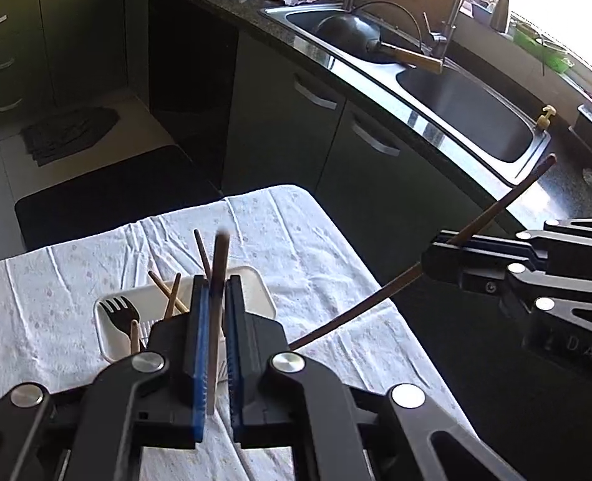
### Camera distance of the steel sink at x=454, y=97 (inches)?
Around 39.3 in.

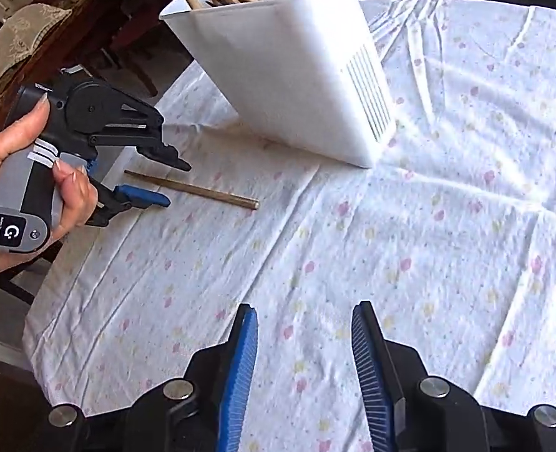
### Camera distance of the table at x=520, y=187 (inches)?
Around 8.9 in.

